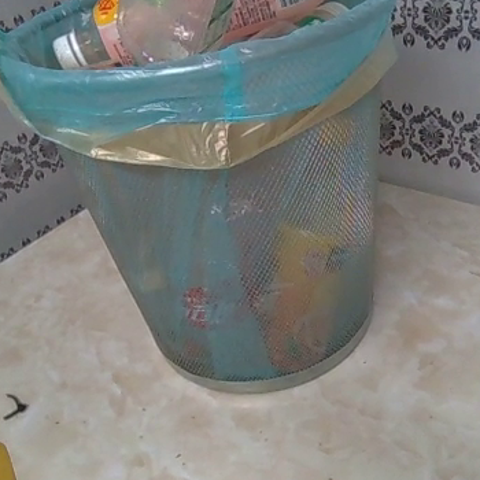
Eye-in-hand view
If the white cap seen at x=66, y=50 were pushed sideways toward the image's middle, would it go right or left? right
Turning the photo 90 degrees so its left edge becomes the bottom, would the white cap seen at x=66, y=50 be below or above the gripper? below
